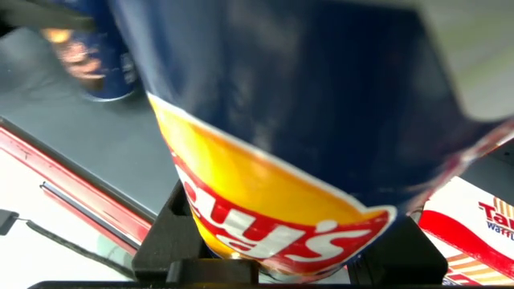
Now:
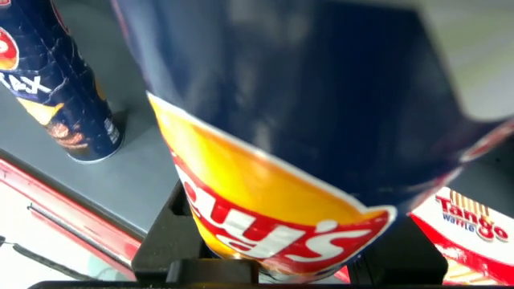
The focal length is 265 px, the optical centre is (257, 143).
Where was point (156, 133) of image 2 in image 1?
hidden
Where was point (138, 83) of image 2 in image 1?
hidden
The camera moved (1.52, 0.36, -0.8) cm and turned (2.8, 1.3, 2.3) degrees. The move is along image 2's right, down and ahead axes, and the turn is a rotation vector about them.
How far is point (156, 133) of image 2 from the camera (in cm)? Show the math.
In image 1: hidden, so can't triangulate
Depth by eye: about 34.6 cm
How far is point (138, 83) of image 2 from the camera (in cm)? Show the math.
In image 1: hidden, so can't triangulate
Depth by eye: about 39.1 cm
